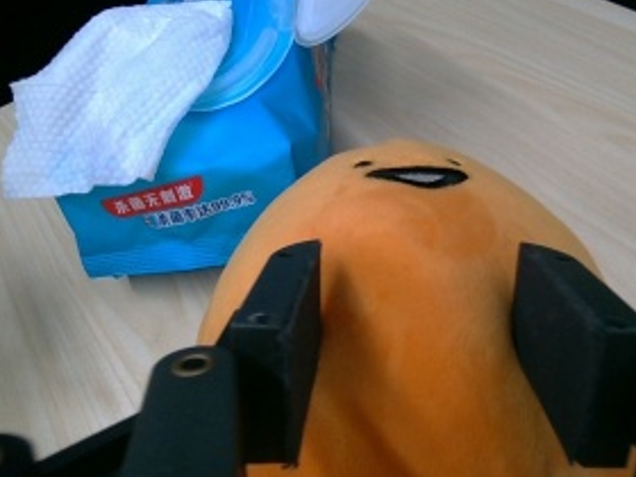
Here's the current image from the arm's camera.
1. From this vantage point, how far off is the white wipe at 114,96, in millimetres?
Estimated at 219 millimetres.
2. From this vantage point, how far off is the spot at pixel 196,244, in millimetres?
Maybe 225 millimetres.
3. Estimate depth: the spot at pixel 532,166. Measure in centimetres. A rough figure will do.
The spot at pixel 532,166 sits about 25 centimetres away.
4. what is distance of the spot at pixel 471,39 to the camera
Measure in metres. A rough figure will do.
Looks like 0.32 metres.
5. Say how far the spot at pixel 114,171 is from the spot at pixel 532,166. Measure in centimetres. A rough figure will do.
Approximately 20 centimetres.
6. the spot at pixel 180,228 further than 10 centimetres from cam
yes
